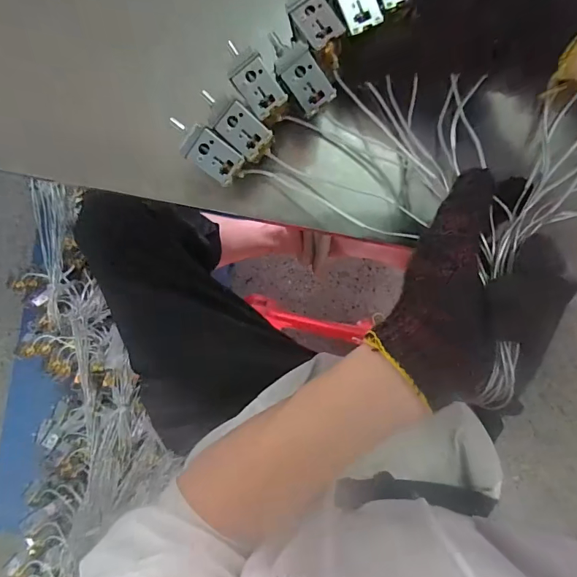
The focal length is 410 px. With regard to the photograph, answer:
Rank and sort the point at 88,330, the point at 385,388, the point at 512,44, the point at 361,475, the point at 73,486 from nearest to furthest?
the point at 385,388, the point at 512,44, the point at 361,475, the point at 88,330, the point at 73,486

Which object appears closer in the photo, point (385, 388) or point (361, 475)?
point (385, 388)

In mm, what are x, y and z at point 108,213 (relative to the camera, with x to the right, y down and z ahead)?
(-219, -91, 493)

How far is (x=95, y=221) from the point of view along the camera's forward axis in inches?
19.58

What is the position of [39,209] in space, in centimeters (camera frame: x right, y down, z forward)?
(-44.6, -14.2, 72.8)

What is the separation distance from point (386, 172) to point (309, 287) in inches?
30.97

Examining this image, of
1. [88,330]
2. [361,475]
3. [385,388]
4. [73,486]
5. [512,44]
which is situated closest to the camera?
[385,388]

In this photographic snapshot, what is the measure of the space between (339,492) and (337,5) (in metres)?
0.390

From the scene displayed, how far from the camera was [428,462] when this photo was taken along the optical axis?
422mm

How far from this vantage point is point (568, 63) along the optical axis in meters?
0.214

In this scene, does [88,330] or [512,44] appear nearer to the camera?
[512,44]

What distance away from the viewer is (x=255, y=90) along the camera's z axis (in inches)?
10.01

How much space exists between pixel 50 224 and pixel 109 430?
397 mm

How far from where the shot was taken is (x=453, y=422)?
1.489 feet

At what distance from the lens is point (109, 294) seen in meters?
0.514

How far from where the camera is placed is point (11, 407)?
1.055 m

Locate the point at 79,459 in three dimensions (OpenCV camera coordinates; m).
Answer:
(-0.490, 0.400, 0.951)

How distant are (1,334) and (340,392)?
122.5 centimetres

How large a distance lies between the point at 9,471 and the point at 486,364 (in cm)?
125.7

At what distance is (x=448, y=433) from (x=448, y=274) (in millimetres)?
284

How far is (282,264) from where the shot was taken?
3.674ft

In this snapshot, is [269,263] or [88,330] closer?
[88,330]

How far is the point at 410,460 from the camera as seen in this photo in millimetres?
418
